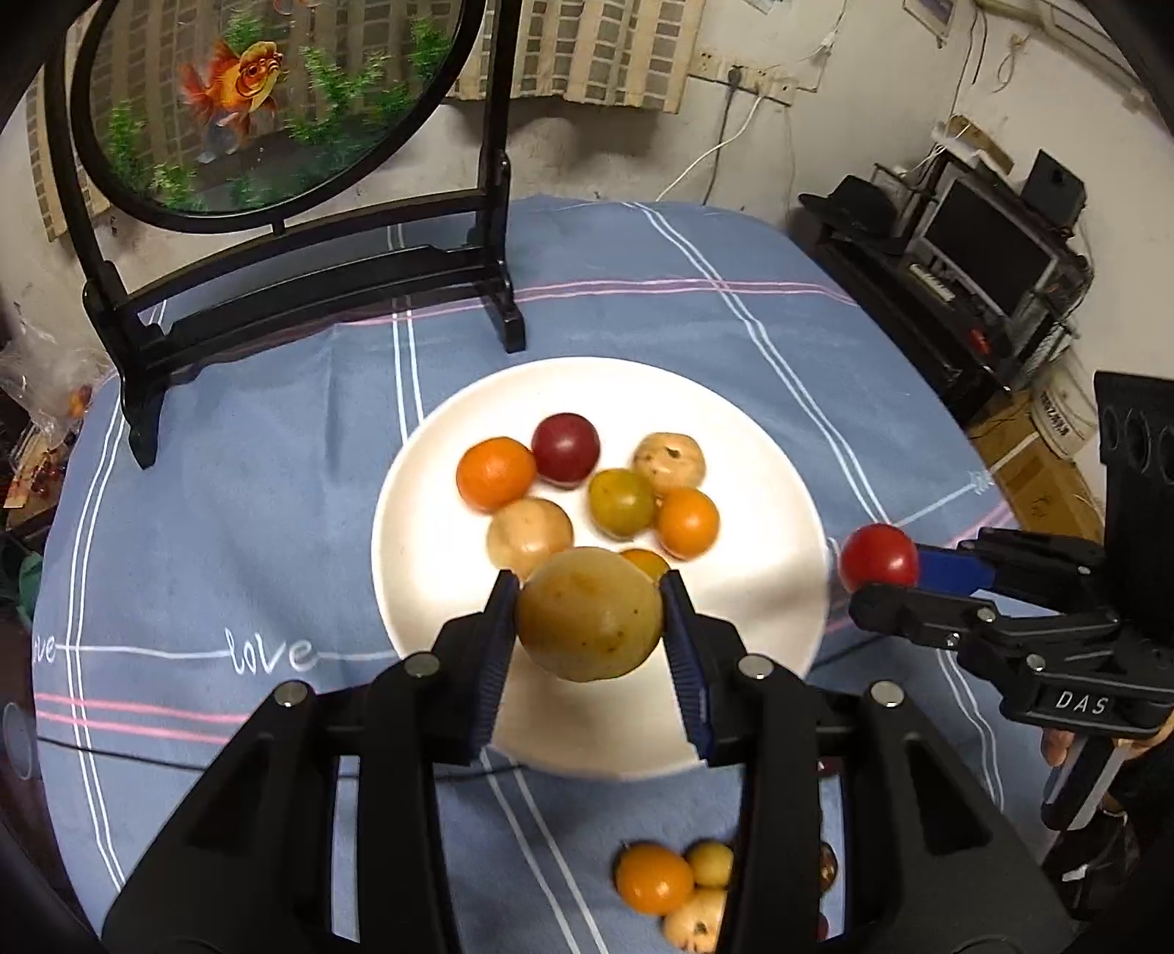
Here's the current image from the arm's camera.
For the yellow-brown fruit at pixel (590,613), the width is four centimetres.
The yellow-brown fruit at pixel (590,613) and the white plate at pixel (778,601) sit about nineteen centimetres from each other.
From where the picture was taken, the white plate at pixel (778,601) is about twenty-four centimetres away.
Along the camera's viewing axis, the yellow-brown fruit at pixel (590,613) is ten centimetres out.
